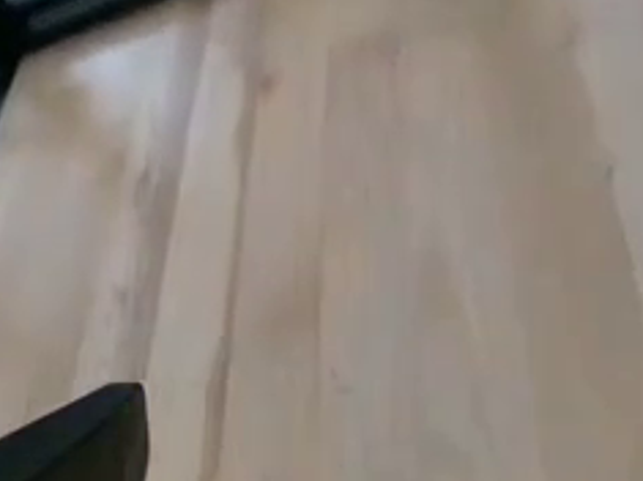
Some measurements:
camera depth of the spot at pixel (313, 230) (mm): 452
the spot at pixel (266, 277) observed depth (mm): 445
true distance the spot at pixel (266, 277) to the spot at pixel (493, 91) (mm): 152
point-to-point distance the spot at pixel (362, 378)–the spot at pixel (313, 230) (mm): 100
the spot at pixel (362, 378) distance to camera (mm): 378
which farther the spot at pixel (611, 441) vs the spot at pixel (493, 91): spot at pixel (493, 91)
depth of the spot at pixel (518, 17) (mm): 492
